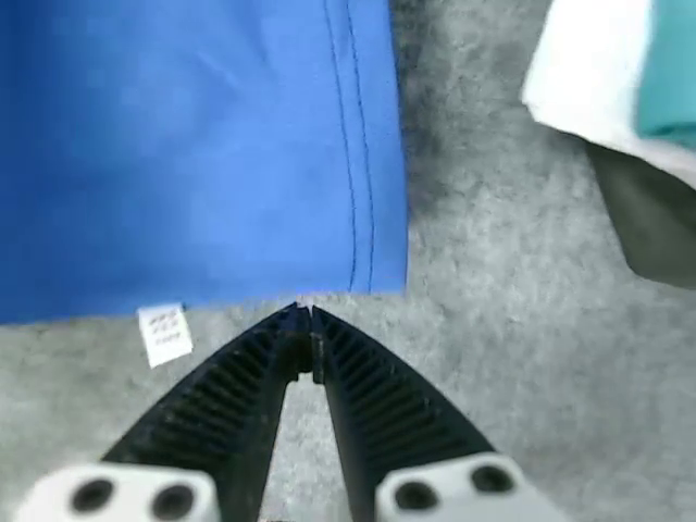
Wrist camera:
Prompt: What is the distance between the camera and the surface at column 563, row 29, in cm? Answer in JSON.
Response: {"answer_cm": 11.8}

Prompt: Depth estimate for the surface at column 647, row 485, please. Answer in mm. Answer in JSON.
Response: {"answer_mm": 216}

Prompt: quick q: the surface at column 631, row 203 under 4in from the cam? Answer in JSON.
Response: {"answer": false}

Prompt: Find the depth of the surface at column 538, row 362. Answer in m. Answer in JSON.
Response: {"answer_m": 0.192}

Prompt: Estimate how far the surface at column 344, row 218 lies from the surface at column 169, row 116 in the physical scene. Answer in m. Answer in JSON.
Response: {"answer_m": 0.065}

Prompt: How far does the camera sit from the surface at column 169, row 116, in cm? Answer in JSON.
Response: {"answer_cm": 16.0}

